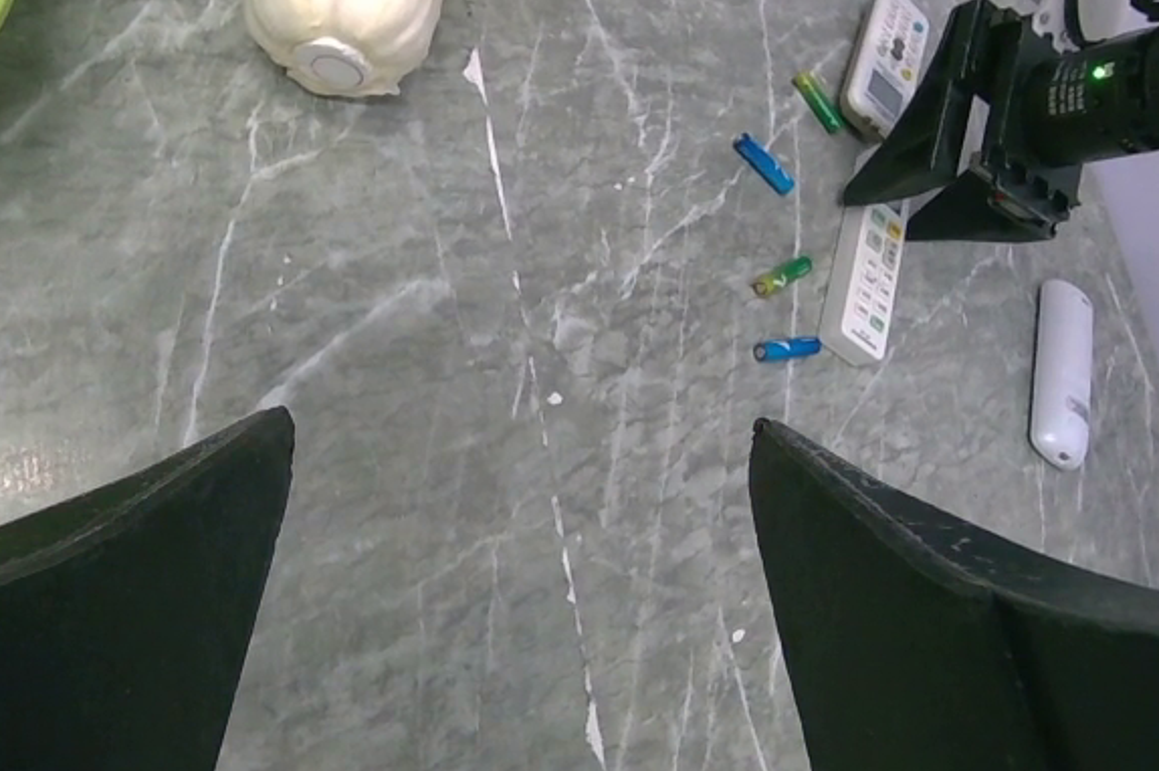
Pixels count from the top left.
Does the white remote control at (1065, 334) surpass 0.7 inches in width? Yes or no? Yes
